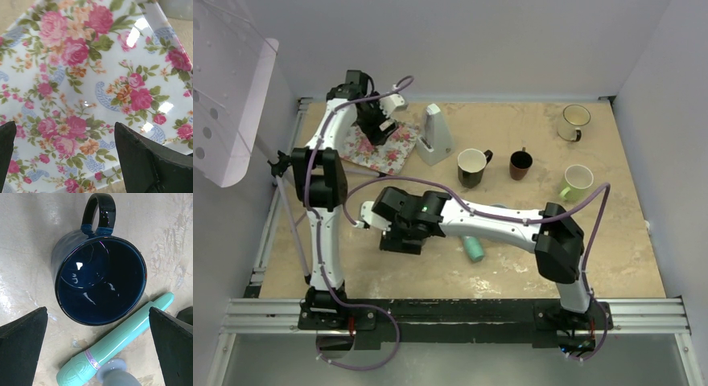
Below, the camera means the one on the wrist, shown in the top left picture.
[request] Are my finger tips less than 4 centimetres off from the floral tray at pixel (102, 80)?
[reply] no
